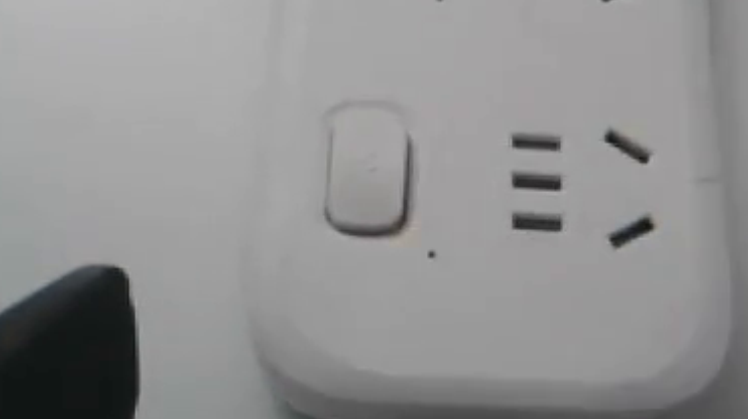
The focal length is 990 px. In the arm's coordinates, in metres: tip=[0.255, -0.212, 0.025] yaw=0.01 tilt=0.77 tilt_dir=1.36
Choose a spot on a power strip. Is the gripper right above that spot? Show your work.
Power strip: pixel (492, 250)
Going straight down, the gripper lands at: (501, 386)
Offset right in the picture ≈ -0.001 m
Offset up in the picture ≈ 0.019 m
Picture right, in the arm's axes = (cos(yaw), sin(yaw)) = (cos(0.01), sin(0.01)) = (1.000, 0.010)
Picture up, in the arm's axes = (-sin(yaw), cos(yaw)) = (-0.010, 1.000)
Move = offset right × picture right + offset up × picture up = -0.001 × (1.000, 0.010) + 0.019 × (-0.010, 1.000) = (-0.001, 0.019) m
Target = tip + move = (0.255, -0.212) + (-0.001, 0.019) = (0.254, -0.193) m
Distance to move = √((-0.001)² + 0.019²) = 0.019 m
Lined up (within 0.02 m)? 0.019 < 0.02, so yes
